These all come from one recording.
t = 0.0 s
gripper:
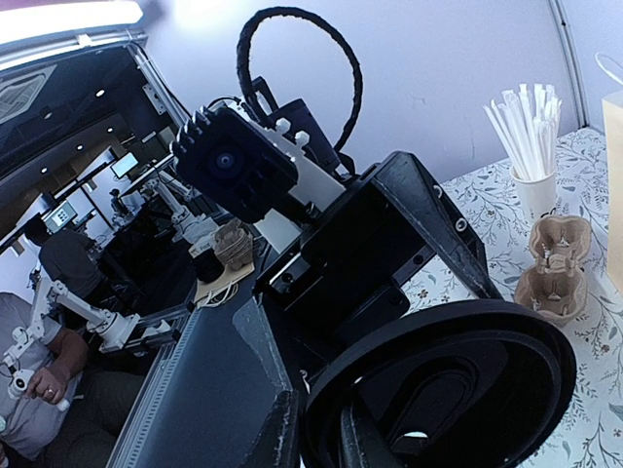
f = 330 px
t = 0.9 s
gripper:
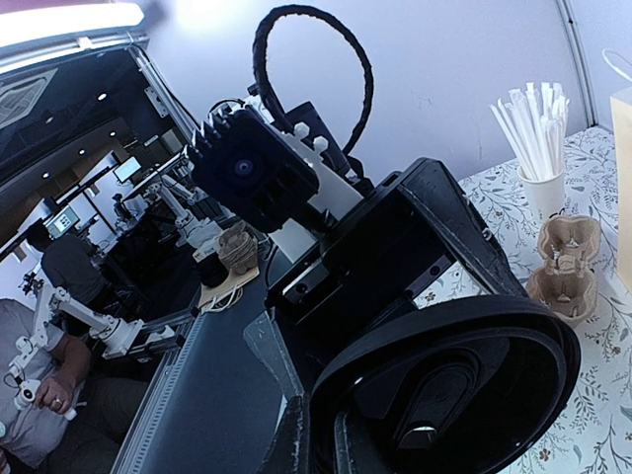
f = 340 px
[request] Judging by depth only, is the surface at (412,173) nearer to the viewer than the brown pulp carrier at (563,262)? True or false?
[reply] true
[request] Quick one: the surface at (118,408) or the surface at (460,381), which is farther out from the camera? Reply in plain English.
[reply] Probably the surface at (118,408).
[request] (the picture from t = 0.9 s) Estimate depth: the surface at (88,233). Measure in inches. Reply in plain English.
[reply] Looks like 117.0 inches.
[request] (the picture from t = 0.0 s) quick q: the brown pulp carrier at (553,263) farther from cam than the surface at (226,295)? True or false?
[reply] false
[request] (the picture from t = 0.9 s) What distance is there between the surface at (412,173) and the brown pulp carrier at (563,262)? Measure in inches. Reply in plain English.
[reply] Looks like 15.8 inches.
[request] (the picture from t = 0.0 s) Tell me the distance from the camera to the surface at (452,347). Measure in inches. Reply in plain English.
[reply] Roughly 3.6 inches.
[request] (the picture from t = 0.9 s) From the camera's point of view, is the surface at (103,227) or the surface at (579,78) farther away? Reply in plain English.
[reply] I'd go with the surface at (103,227).
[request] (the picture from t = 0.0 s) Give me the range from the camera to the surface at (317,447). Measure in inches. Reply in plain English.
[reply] Depth: 3.4 inches.
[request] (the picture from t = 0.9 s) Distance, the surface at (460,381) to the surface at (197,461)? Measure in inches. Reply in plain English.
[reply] Somewhere around 23.2 inches.
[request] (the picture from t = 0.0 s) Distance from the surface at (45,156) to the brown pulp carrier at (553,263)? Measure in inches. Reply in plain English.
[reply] Somewhere around 209.2 inches.
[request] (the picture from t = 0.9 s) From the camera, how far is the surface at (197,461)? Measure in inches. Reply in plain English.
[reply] It's 19.0 inches away.
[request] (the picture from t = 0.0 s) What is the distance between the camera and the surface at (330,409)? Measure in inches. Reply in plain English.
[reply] It's 3.2 inches away.
